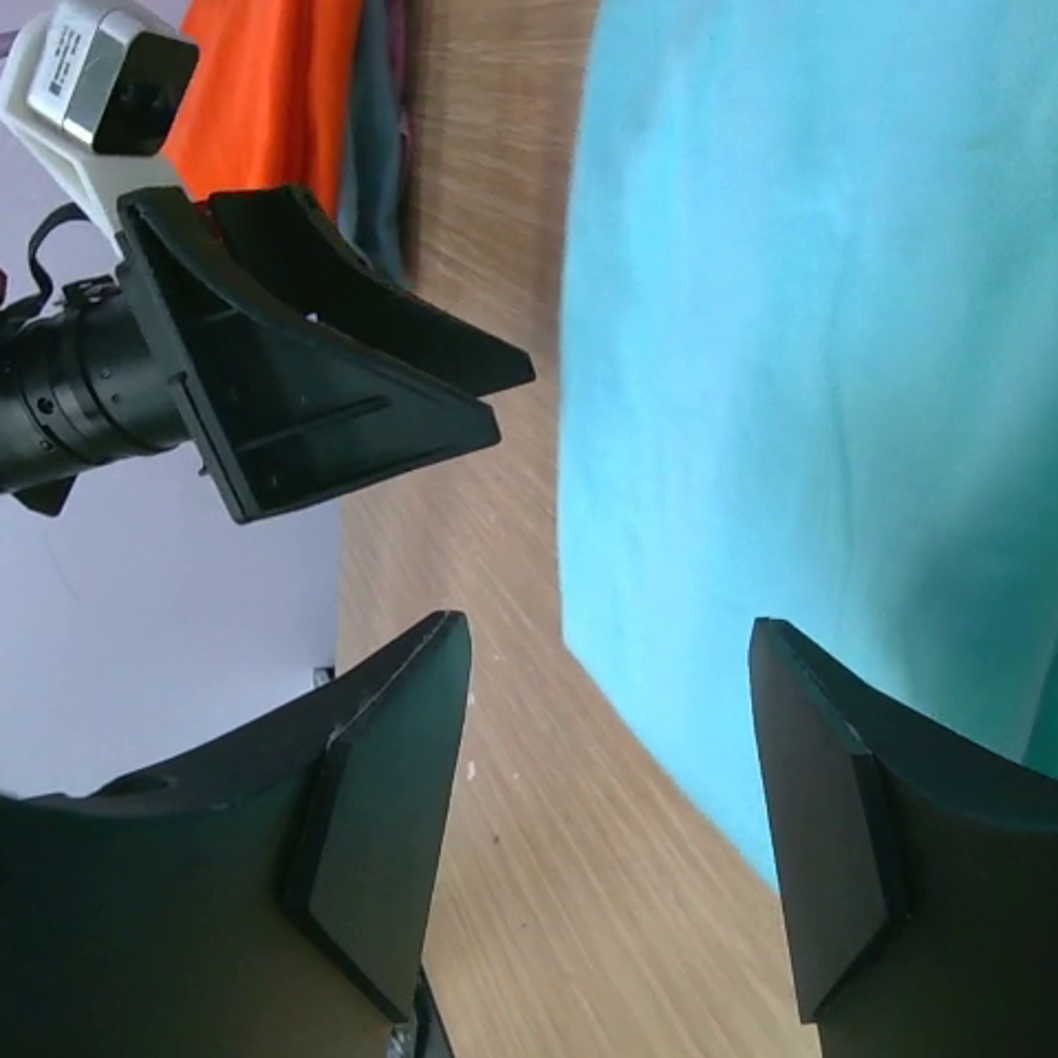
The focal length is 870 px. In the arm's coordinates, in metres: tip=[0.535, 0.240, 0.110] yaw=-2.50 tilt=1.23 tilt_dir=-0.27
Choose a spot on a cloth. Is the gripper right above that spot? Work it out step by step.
Cloth: at (261, 120)
Spot straight below the gripper: (932, 604)
Gap right in the image ≈ -0.364 m
Gap up in the image ≈ 0.221 m
Image right, in the arm's axes = (cos(yaw), sin(yaw)) = (cos(-2.50), sin(-2.50)) = (-0.801, -0.598)
Image up, in the arm's axes = (-sin(yaw), cos(yaw)) = (0.598, -0.801)
Move = gap right · image right + gap up · image up = -0.364 · (-0.801, -0.598) + 0.221 · (0.598, -0.801) = (0.424, 0.041) m
Goal = tip + move = (0.535, 0.240) + (0.424, 0.041) = (0.959, 0.281) m
Distance to move = √(0.424² + 0.041²) = 0.426 m
Lined up (within 0.02 m)? 0.426 ≥ 0.02, so no
